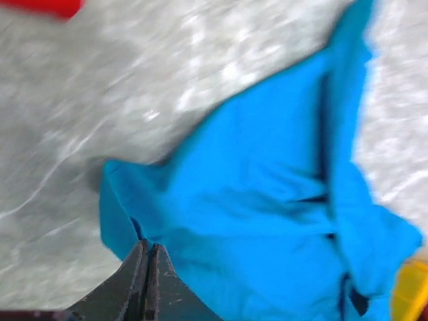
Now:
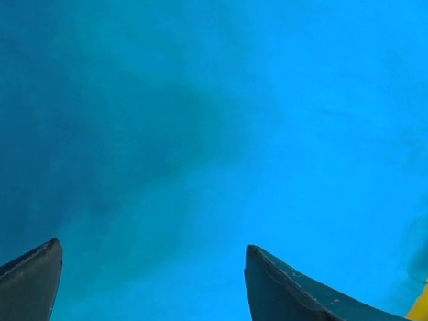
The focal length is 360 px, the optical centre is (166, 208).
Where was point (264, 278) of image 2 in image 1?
on the gripper
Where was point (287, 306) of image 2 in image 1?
on the gripper
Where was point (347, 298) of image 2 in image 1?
on the gripper
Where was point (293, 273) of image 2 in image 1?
on the gripper
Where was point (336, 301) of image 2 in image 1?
on the gripper
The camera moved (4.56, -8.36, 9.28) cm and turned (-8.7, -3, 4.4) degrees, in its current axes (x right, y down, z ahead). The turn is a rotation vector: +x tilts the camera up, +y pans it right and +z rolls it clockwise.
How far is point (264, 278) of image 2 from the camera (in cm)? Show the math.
In image 1: it moves with the camera, so can't triangulate
Depth ≈ 12.0 cm
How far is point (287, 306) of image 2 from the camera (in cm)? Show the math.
In image 1: it moves with the camera, so can't triangulate
Depth ≈ 9.7 cm
